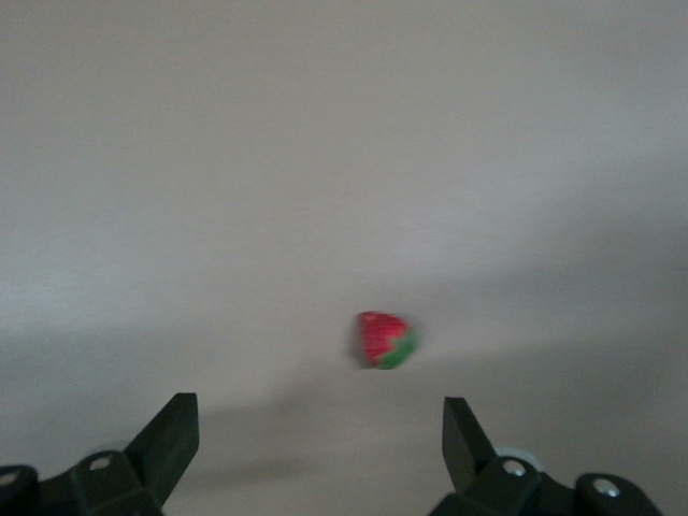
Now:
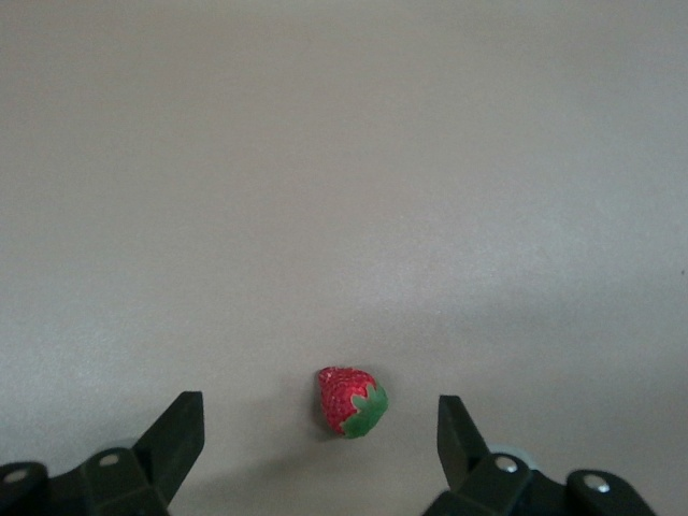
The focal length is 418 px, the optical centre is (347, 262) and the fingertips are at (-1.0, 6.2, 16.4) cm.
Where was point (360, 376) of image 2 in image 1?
[394, 322]
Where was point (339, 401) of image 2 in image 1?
[375, 339]
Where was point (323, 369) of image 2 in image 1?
[362, 312]
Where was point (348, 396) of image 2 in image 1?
[384, 336]
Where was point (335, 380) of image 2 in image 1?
[373, 322]
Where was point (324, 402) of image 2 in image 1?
[362, 338]
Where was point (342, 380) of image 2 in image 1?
[379, 323]
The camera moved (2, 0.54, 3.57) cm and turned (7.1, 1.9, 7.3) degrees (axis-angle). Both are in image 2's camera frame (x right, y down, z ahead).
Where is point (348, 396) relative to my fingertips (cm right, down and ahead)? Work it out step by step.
Match in image 1: (384, 336)
Lens distortion: small
With the camera's turn undone = (384, 336) rotated by (-7.1, -1.9, -7.3) degrees = (384, 386)
Disparity in x = 384 − 348 = 36 px
Pixels from centre = 384 − 347 = 37 px
Depth = (focal length × move right − pixels from centre × move ahead) / disparity = (418 × 2 − 37 × 3.57) / 36 = (836 − 132.09) / 36 = 703.91 / 36 = 19.6 cm
Right of the camera = (x − centre x) × depth / focal length = (348 − 347) × 19.6 / 418 = 0.0 cm
Down from the camera = (y − centre y) × depth / focal length = (396 − 262) × 19.6 / 418 = 6.3 cm
Offset = (right, down, depth) − fingertips = (0.0, 6.3, 19.6) − (-1.0, 6.2, 16.4) = (1.0, 0.1, 3.2) cm
Between the fingers? no
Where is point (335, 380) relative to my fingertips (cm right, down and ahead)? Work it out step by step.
Match in image 1: (373, 322)
Lens distortion: small
With the camera's turn undone = (373, 322) rotated by (-7.1, -1.9, -7.3) degrees = (371, 373)
Disparity in x = 371 − 335 = 36 px
Pixels from centre = 371 − 347 = 24 px
Depth = (focal length × move right − pixels from centre × move ahead) / disparity = (418 × 2 − 24 × 3.57) / 36 = (836 − 85.68) / 36 = 750.32 / 36 = 20.8 cm
Right of the camera = (x − centre x) × depth / focal length = (335 − 347) × 20.8 / 418 = -0.6 cm
Down from the camera = (y − centre y) × depth / focal length = (380 − 262) × 20.8 / 418 = 5.9 cm
Offset = (right, down, depth) − fingertips = (-0.6, 5.9, 20.8) − (-1.0, 6.2, 16.4) = (0.4, -0.3, 4.4) cm
Between the fingers? no
